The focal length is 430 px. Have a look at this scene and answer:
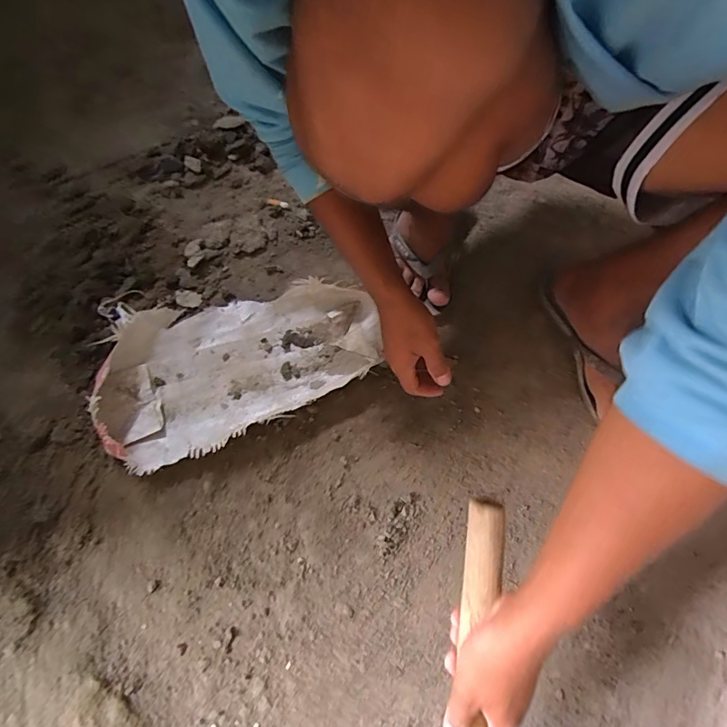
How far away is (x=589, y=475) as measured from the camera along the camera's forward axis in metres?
0.329

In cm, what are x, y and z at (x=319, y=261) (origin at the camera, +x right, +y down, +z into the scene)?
(-7.0, -16.4, 69.6)

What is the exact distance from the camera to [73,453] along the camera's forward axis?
1.878 ft

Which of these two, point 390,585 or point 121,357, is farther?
point 121,357

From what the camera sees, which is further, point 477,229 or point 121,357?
point 477,229

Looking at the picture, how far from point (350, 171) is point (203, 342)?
44.4cm

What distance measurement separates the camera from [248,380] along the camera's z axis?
61.3cm

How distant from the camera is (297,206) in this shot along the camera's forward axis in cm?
73.4

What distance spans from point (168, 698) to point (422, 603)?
301mm

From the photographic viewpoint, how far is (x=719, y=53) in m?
0.217

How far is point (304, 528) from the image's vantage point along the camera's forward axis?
544 millimetres

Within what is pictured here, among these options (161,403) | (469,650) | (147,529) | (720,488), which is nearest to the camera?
(720,488)

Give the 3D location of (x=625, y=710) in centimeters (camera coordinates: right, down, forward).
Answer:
(29.2, 38.7, 48.5)

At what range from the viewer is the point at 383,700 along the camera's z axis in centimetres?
48.4

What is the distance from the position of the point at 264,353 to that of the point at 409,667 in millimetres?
432

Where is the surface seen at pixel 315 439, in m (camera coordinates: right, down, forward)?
(-0.064, 0.103, 0.587)

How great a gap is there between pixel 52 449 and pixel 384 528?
0.446m

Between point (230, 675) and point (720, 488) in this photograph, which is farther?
point (230, 675)

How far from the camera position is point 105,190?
0.729m

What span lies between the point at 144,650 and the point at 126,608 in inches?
1.99

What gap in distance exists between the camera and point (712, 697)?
19.03 inches

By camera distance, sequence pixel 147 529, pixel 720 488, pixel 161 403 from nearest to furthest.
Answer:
pixel 720 488 < pixel 147 529 < pixel 161 403

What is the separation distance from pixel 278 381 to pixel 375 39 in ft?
1.561
